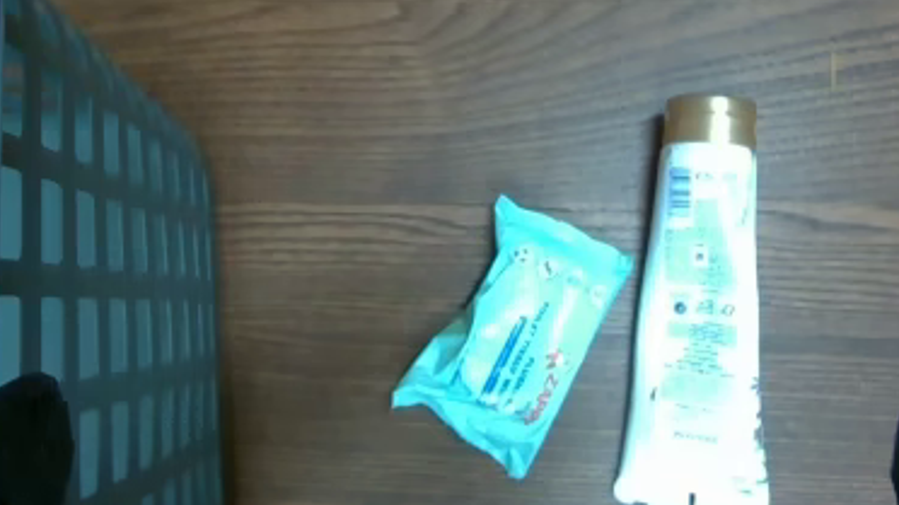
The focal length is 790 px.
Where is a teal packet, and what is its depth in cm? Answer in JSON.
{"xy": [491, 373], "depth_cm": 39.9}
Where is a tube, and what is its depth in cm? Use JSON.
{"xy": [694, 455], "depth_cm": 38.4}
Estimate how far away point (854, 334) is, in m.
0.421
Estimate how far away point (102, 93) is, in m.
0.291
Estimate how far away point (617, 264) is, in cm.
41.9
